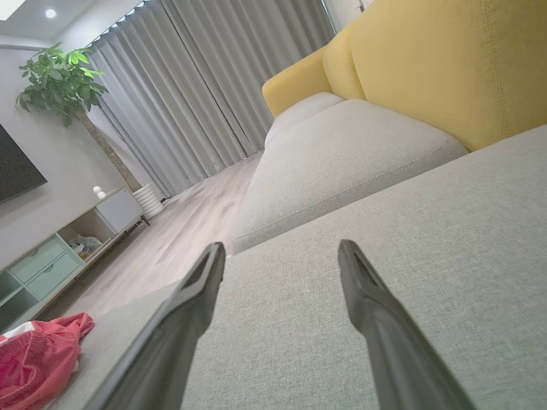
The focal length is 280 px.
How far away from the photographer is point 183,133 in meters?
3.753

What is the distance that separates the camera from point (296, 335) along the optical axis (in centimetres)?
24.0

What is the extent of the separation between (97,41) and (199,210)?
8.552 ft

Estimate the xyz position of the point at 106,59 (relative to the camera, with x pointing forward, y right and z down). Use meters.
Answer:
(3.492, -2.005, -1.750)

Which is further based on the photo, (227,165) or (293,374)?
(227,165)

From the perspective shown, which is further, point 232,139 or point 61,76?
point 232,139

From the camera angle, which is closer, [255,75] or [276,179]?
[276,179]

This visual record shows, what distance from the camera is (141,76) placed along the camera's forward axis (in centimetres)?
353.8

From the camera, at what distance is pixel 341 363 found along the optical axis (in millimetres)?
198

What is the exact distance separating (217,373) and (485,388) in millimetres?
204

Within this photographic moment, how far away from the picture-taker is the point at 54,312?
2.038m

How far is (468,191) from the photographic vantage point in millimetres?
311

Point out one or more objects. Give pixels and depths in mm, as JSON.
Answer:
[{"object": "TV cabinet", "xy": [26, 268], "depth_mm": 1817}, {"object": "garment", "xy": [29, 364], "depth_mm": 339}]

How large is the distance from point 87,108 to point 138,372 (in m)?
3.669

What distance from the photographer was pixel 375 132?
736mm

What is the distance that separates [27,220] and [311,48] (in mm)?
3273

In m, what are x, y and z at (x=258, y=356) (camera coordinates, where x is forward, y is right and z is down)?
(0.239, -0.013, 0.134)

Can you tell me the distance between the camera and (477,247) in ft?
0.758
